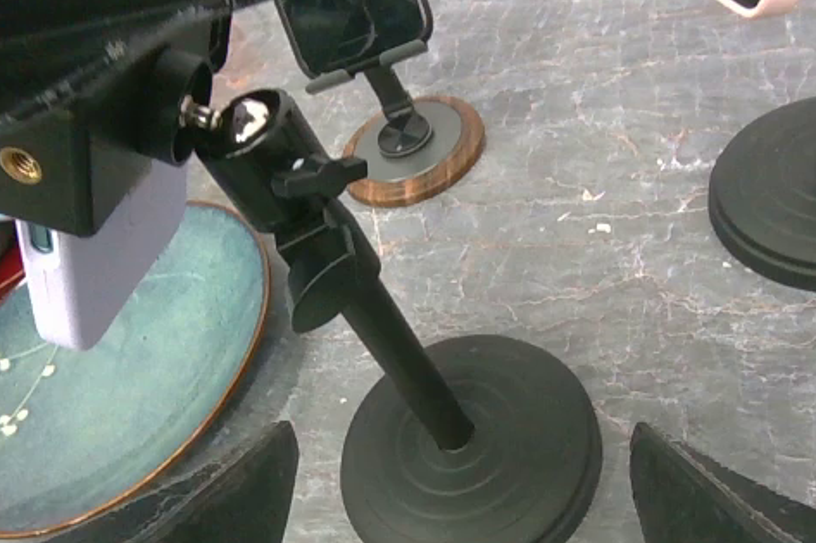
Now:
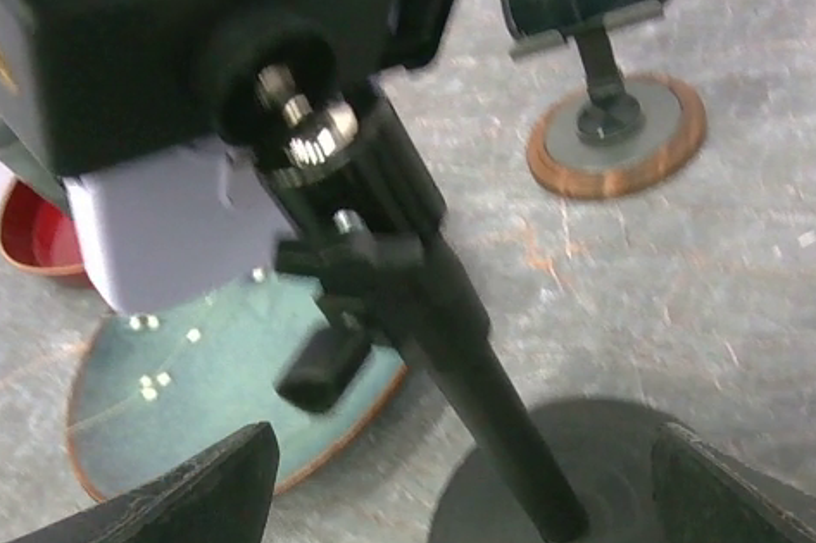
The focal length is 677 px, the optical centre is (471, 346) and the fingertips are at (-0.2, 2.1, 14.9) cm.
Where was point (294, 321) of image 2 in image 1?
[144, 344]
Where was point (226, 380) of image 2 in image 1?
[85, 405]
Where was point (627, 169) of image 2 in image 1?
[422, 178]
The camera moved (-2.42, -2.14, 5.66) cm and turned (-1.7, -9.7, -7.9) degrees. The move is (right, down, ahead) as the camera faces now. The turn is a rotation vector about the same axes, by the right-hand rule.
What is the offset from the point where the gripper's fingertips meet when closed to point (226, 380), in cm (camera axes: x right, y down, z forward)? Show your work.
Match in image 1: (85, 405)
Lens distortion: small
With the camera's turn undone = (85, 405) rotated by (1.7, 9.7, 7.9) degrees = (222, 339)
Disparity in y = 339 − 380 = -41 px
Pixels from centre = 339 − 346 = -7 px
Depth = (focal length × move down − pixels from centre × move ahead) / disparity = (677 × (-2.14) − (-7) × 5.66) / (-41) = (-1448.78 − (-39.62)) / (-41) = -1409.16 / (-41) = 34.4 cm
Right of the camera = (x − centre x) × depth / focal length = (226 − 471) × 34.4 / 677 = -12.4 cm
Down from the camera = (y − centre y) × depth / focal length = (380 − 346) × 34.4 / 677 = 1.7 cm
Offset = (right, down, depth) − fingertips = (-12.4, 1.7, 34.4) − (-0.2, 2.1, 14.9) = (-12.2, -0.4, 19.5) cm
If I closed now, would that point be between the fingertips? no
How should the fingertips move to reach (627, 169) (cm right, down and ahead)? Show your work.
Match in image 1: (422, 178)
Lens distortion: small
With the camera's turn undone = (422, 178) rotated by (1.7, 9.7, 7.9) degrees = (562, 158)
Disparity in x = 562 − 627 = -65 px
Pixels from centre = 562 − 471 = 91 px
Depth = (focal length × move right − pixels from centre × move ahead) / disparity = (677 × (-2.42) − 91 × 5.66) / (-65) = (-1638.34 − 515.06) / (-65) = -2153.4 / (-65) = 33.1 cm
Right of the camera = (x − centre x) × depth / focal length = (627 − 471) × 33.1 / 677 = 7.6 cm
Down from the camera = (y − centre y) × depth / focal length = (169 − 346) × 33.1 / 677 = -8.7 cm
Offset = (right, down, depth) − fingertips = (7.6, -8.7, 33.1) − (-0.2, 2.1, 14.9) = (7.8, -10.8, 18.2) cm
If I closed now, would that point be between the fingertips? no
